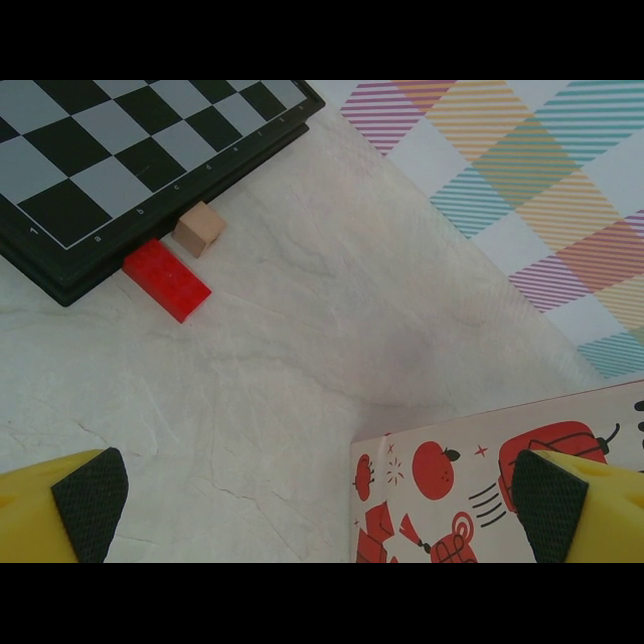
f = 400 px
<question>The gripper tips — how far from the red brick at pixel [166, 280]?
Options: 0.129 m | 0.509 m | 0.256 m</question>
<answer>0.256 m</answer>
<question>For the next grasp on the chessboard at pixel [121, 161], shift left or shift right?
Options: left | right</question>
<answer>left</answer>
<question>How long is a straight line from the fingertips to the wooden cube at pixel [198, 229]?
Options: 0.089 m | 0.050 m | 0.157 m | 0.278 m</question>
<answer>0.278 m</answer>
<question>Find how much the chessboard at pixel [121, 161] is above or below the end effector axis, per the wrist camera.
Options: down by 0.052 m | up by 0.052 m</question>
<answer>up by 0.052 m</answer>
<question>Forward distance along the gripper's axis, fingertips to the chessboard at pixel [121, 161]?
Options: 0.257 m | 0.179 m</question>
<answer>0.257 m</answer>
